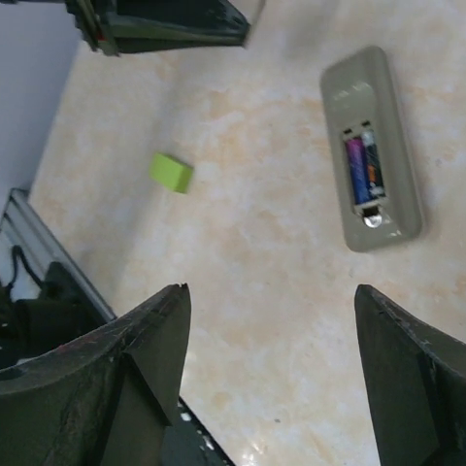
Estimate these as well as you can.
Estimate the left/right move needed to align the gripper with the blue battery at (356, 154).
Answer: Approximately 5.2 centimetres to the right.
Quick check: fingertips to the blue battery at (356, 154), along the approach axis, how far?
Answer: I'd say 13.0 centimetres.
